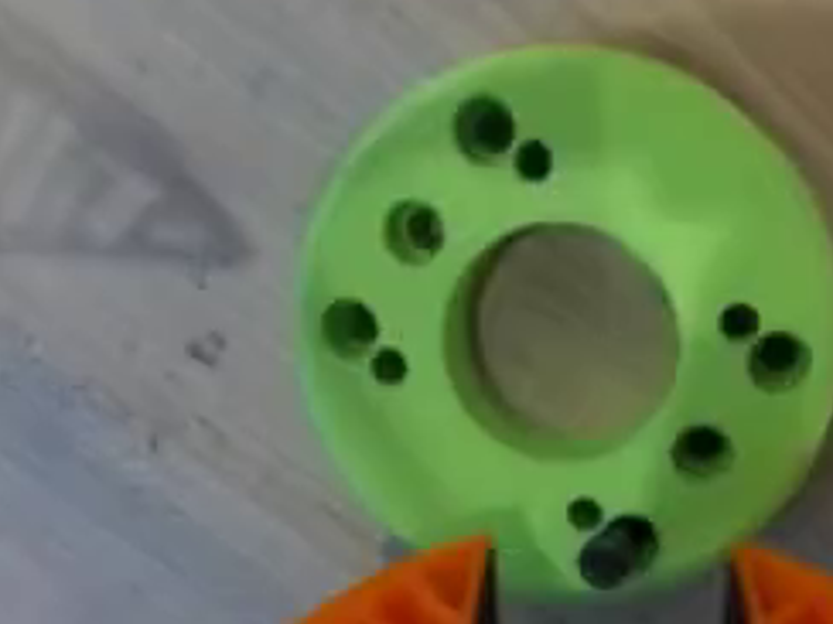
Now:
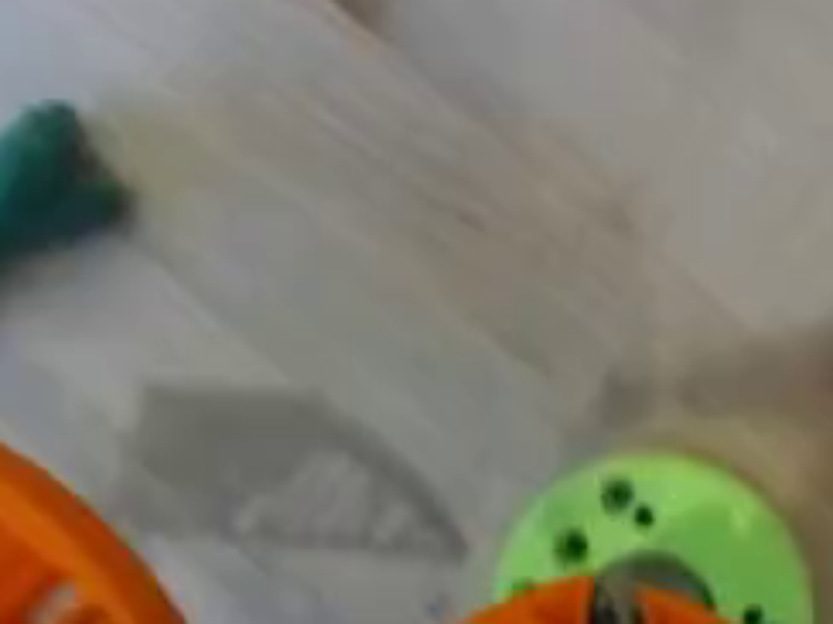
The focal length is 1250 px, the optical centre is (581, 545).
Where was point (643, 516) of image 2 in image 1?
[534, 163]
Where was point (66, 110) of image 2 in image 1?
out of view
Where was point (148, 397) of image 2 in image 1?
out of view
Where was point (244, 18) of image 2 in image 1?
out of view
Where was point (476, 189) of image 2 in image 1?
out of view
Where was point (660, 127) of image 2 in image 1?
out of view
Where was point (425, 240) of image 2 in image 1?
out of view
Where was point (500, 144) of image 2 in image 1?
out of view
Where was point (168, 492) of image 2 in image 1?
out of view
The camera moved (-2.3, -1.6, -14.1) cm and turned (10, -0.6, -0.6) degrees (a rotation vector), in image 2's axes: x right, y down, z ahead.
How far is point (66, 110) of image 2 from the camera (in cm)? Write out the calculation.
Match in image 1: out of view, so can't triangulate
Estimated depth ≈ 35.4 cm
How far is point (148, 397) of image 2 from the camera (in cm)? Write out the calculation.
Match in image 1: out of view, so can't triangulate
Estimated depth ≈ 37.4 cm
